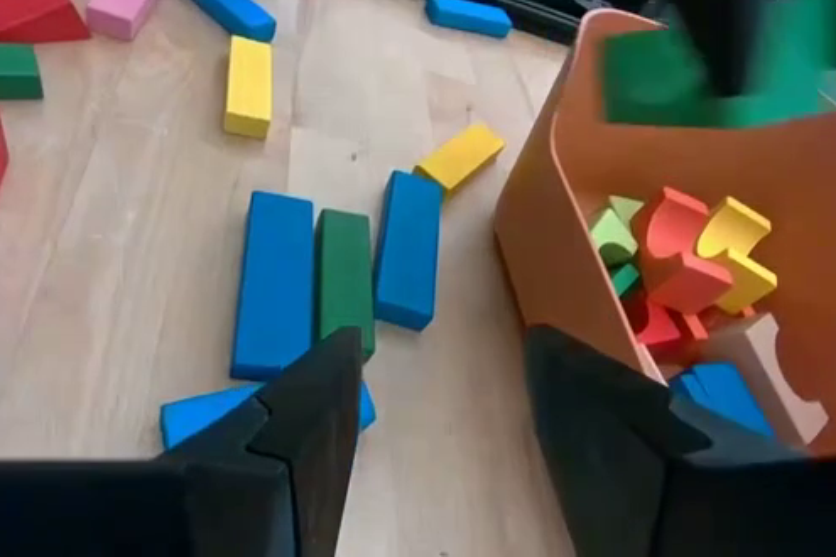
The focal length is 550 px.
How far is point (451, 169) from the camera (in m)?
0.322
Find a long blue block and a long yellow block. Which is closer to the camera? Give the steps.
Long blue block: at (455, 14), depth ≈ 45.1 cm
Long yellow block: at (247, 115), depth ≈ 28.9 cm
Compare the depths: 28.9 < 45.1
Answer: long yellow block
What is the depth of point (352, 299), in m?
0.243
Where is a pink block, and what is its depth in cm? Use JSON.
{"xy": [124, 0], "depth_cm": 31.0}
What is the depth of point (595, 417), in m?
0.075
